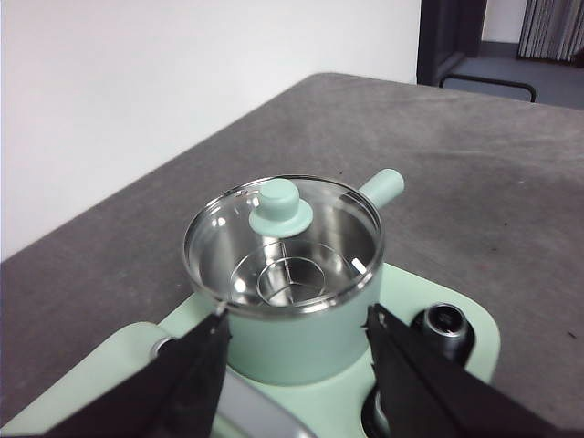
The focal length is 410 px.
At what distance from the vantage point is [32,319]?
1.536ft

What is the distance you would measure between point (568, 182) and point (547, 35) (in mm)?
2898

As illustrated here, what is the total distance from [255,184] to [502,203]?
0.364 m

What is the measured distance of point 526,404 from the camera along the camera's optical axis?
34.9cm

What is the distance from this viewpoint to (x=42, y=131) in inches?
21.45

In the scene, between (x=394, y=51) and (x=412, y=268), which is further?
(x=394, y=51)

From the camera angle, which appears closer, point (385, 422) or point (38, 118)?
point (385, 422)

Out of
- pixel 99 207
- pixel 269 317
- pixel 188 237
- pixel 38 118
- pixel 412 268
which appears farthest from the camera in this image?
pixel 99 207

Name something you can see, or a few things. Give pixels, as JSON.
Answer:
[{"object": "lid", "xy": [282, 238]}]

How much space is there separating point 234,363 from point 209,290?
0.076 metres

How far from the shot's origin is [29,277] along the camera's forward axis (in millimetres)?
523

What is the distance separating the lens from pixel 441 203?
0.567m

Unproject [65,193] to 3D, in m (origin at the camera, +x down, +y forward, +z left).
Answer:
(-0.036, 0.595, 0.334)

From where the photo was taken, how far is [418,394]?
0.084 metres

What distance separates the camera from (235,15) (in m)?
0.747

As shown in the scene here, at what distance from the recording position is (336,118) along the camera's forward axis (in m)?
0.795

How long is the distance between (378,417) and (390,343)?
218 mm

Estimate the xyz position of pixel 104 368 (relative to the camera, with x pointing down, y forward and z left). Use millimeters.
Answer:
(112, 314, 146)
